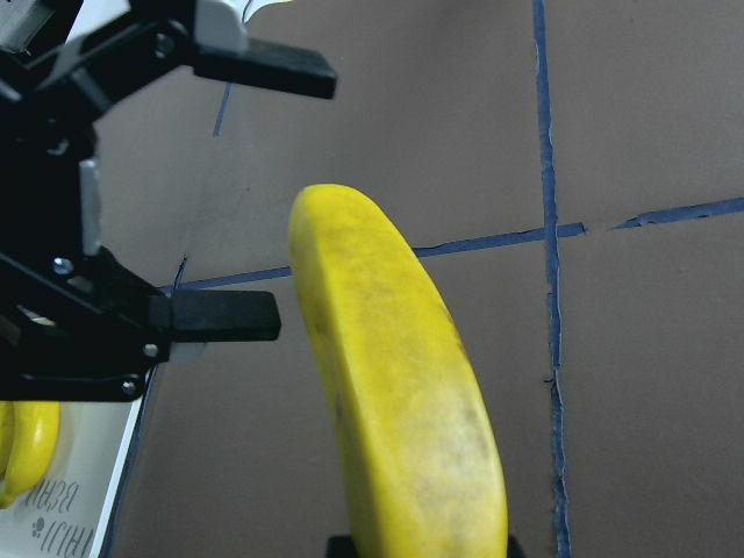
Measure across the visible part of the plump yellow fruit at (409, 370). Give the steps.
Physical size ≈ 3.8 cm
Endpoints: (324, 390), (467, 358)
Apparent size = √((467 − 324)² + (390 − 358)²) = 147 px
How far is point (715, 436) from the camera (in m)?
0.304
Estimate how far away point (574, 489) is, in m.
0.327
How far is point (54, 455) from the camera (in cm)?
57.8
